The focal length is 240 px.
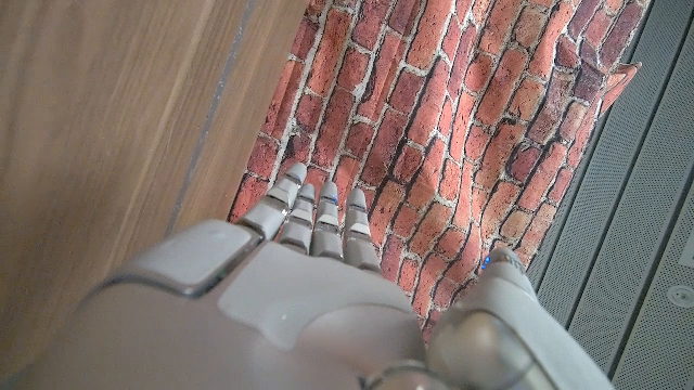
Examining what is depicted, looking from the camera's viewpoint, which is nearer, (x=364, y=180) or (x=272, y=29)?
(x=272, y=29)

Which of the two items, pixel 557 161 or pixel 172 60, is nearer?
pixel 172 60

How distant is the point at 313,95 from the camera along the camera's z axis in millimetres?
600

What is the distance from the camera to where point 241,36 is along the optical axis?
0.31 metres

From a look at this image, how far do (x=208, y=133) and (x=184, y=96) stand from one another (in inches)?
3.34

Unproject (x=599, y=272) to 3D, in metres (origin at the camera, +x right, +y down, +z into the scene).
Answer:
(1.155, 0.298, 1.123)

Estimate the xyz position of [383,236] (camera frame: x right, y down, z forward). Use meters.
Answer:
(0.093, 0.089, 0.697)

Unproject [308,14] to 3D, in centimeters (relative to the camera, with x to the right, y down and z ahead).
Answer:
(-10.1, -41.4, 57.1)

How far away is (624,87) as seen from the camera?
675mm

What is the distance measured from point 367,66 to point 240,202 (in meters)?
0.42

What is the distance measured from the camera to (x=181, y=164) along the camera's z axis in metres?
0.28

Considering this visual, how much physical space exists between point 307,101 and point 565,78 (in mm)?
667

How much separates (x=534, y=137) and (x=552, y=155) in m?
0.07

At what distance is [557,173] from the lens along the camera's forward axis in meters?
0.67

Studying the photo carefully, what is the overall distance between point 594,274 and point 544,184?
83.9 cm

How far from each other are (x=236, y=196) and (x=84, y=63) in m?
0.45

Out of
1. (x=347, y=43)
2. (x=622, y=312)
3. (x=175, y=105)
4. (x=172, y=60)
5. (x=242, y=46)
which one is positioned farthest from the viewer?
(x=622, y=312)

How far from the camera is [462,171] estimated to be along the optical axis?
2.186 ft

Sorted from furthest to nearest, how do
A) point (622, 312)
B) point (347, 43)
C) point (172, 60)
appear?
1. point (622, 312)
2. point (347, 43)
3. point (172, 60)

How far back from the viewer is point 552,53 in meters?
0.62

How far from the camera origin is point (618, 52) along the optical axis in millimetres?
673

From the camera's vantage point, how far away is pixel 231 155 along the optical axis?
0.44 metres
